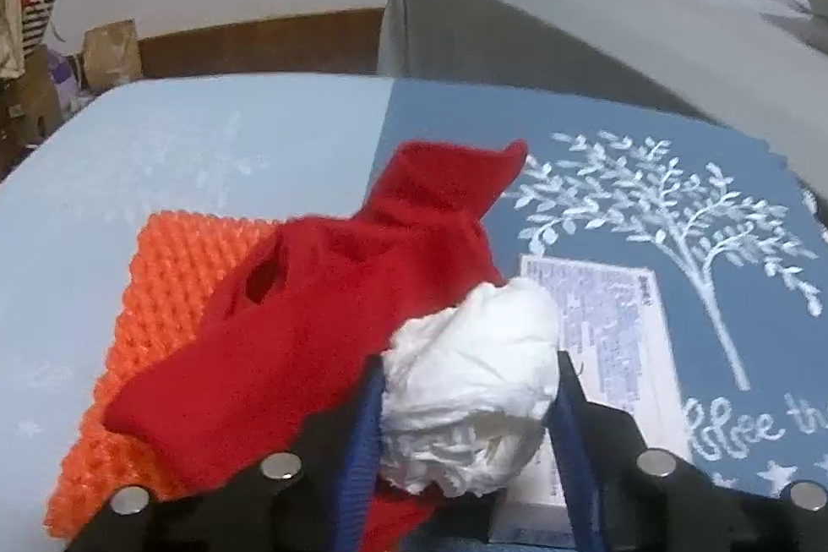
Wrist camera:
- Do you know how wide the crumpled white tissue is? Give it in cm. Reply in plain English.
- The width of the crumpled white tissue is 3.6 centimetres.
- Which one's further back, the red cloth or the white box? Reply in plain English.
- Comparing the white box and the red cloth, the more distant object is the white box.
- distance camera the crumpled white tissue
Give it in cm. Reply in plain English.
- The photo places the crumpled white tissue at a depth of 9.7 centimetres.
